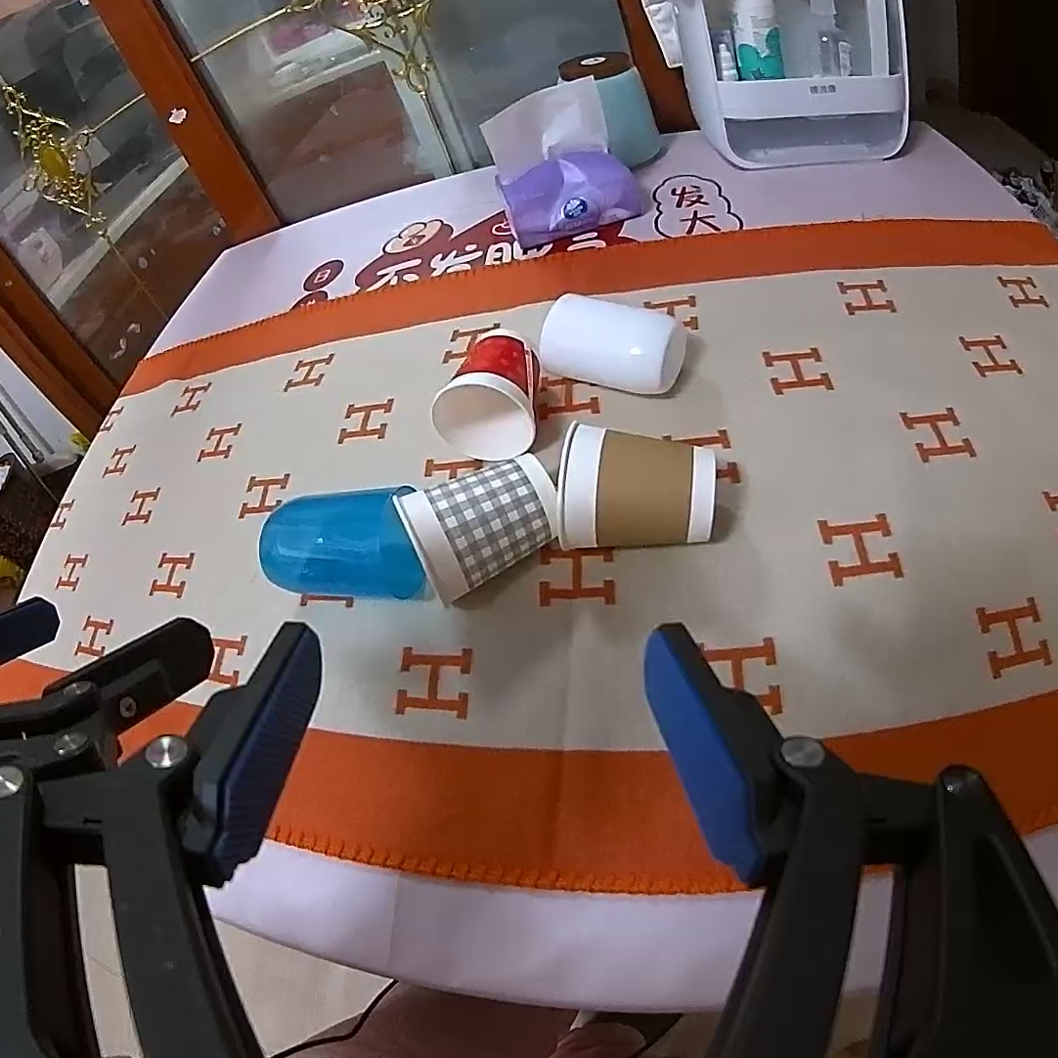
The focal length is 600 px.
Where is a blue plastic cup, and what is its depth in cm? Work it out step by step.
Location: (339, 544)
Opposite edges: (334, 493), (345, 597)
Size in pixels = sqrt((345 - 334)^2 + (597 - 493)^2) = 105 px
Actual size: about 6.6 cm
Distance from the camera = focal length * actual size / size in pixels = 600 * 6.6 / 105 = 37.7 cm
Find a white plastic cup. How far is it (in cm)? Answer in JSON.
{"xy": [612, 345], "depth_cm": 39.7}
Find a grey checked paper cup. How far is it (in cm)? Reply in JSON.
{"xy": [485, 520], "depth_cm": 33.1}
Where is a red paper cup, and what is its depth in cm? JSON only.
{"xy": [493, 398], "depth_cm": 39.8}
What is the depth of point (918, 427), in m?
0.327
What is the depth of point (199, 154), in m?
0.774
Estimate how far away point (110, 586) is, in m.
0.489
